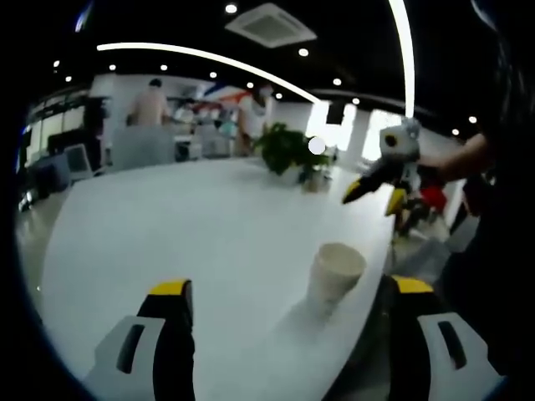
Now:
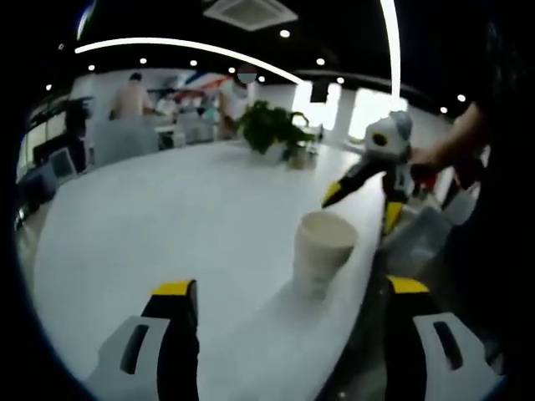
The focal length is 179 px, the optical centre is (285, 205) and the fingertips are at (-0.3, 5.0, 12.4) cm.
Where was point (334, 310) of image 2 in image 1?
[340, 328]
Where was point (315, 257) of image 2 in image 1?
[328, 283]
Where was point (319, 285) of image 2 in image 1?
[329, 306]
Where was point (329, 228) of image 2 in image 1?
[343, 259]
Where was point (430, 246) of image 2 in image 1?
[435, 271]
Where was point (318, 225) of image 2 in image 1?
[333, 256]
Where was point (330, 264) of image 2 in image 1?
[341, 288]
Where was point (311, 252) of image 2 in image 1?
[325, 279]
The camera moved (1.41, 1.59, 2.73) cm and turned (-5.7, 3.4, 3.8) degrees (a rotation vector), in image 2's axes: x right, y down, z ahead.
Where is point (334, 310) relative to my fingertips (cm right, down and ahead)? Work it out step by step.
In image 1: (340, 328)
Lens distortion: too large to triangulate
Depth ≈ 22.0 cm
Right of the camera ≈ 7.1 cm
Down from the camera ≈ 15.2 cm
From the fingertips = (right, down, depth) − fingertips = (7.1, 15.2, 22.0) − (-0.3, 5.0, 12.4) = (7.4, 10.2, 9.6) cm
Between the fingers? no
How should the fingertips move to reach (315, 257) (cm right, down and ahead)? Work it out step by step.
In image 1: (328, 283)
Lens distortion: small
Without the rotation = (328, 283) rotated by (5.7, -3.4, -3.8) degrees = (320, 259)
Shift in x = 320 − 315 = 5 px, too small to triangulate
Depth ≈ 18.9 cm
Right of the camera ≈ 3.3 cm
Down from the camera ≈ 5.6 cm
From the fingertips = (right, down, depth) − fingertips = (3.3, 5.6, 18.9) − (-0.3, 5.0, 12.4) = (3.6, 0.6, 6.5) cm
Between the fingers? no
